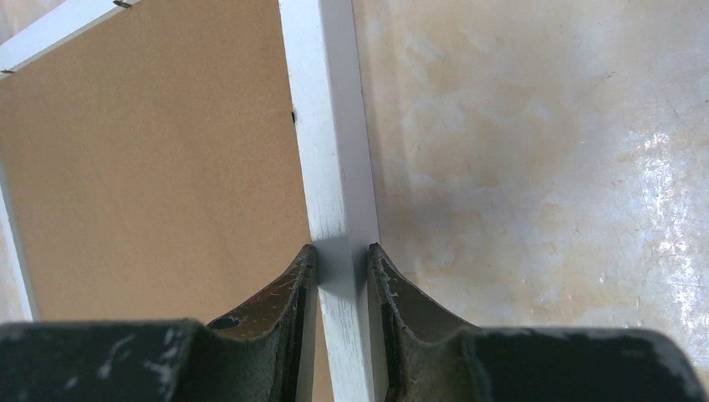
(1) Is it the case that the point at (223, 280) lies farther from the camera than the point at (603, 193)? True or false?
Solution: True.
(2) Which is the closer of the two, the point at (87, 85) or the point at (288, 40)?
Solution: The point at (288, 40).
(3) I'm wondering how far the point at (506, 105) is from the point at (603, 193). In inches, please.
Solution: 1.7in.
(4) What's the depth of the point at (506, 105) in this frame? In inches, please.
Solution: 4.9in.
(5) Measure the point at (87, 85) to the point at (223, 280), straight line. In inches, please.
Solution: 5.9in.
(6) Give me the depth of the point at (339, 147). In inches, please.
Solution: 5.3in.
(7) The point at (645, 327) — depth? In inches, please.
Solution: 4.6in.
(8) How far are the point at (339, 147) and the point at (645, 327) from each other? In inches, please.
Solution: 4.7in.
